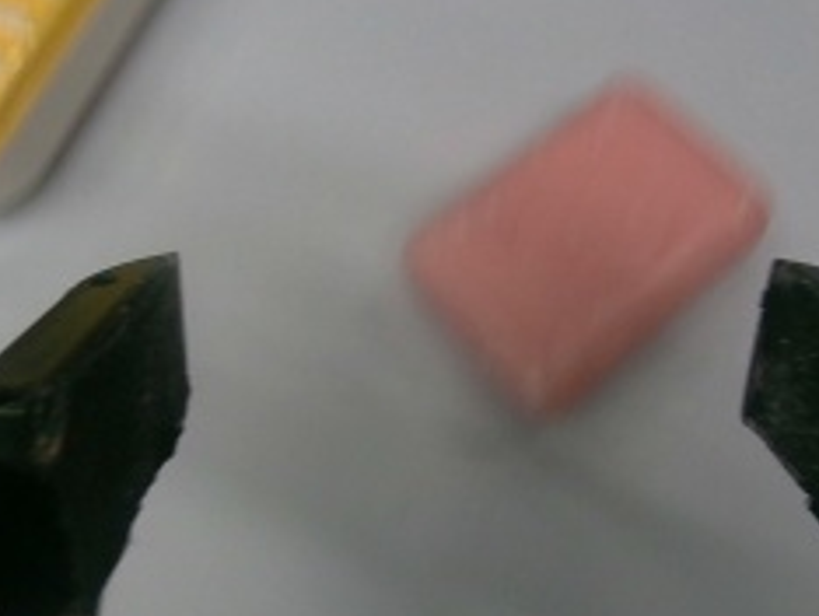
<question>the pink soap bar @ <568, 257> how wide
Report lengths in cm. Digits only.</question>
<answer>5.0</answer>
<question>How far into the scene is the pink soap bar @ <568, 257>, counting from the camera in cm? Digits only.</question>
<answer>17.0</answer>
